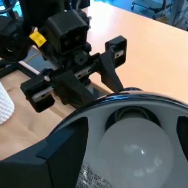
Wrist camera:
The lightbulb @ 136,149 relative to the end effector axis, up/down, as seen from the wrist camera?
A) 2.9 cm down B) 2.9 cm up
A)

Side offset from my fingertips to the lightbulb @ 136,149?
0.3 cm to the right.

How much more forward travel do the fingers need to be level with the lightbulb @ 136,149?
1.0 cm.

